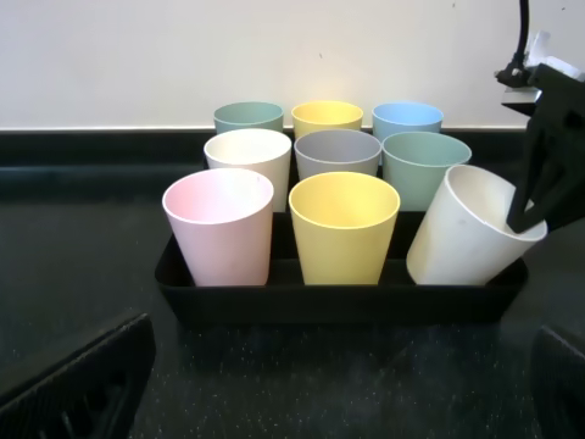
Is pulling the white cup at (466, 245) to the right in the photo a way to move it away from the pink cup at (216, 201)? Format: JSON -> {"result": "yes"}
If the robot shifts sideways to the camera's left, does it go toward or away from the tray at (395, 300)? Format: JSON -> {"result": "away from"}
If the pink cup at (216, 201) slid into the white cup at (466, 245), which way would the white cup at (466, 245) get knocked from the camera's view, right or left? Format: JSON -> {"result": "right"}
